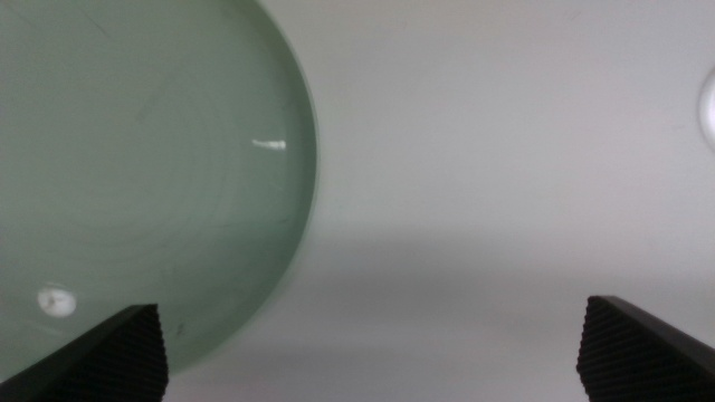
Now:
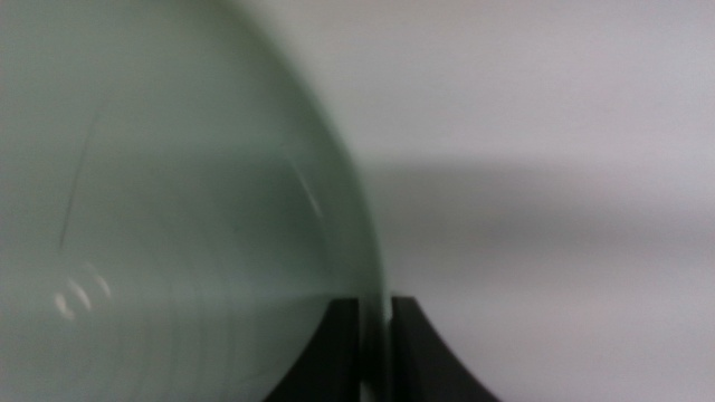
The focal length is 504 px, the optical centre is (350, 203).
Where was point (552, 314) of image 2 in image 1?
[390, 204]
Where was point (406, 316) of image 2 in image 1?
on the gripper
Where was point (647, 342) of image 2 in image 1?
[441, 218]
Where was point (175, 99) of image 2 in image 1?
[183, 87]
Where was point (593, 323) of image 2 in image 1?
[412, 208]
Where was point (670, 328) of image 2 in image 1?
[453, 210]
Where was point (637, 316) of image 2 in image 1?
[435, 204]
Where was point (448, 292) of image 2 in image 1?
[334, 193]
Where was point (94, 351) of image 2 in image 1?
[133, 229]
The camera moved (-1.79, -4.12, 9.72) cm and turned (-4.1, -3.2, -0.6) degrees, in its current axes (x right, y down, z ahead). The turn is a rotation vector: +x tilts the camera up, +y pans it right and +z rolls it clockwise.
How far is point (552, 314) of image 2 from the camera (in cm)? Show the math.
Match in image 1: (390, 204)
Lens distortion: small
With the camera's turn undone = (390, 204) rotated by (4.1, 3.2, 0.6) degrees = (419, 168)
Disparity in y = 168 − 314 = -146 px
Pixels from centre = 168 − 203 = -35 px
Depth = (focal length × move down − pixels from centre × move ahead) ÷ disparity = (504 × (-4.12) − (-35) × 9.72) ÷ (-146) = (-2076.48 − (-340.2)) ÷ (-146) = -1736.28 ÷ (-146) = 11.9 cm
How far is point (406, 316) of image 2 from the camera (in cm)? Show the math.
Match in image 1: it moves with the camera, so can't triangulate
Depth by eye ≈ 10.4 cm
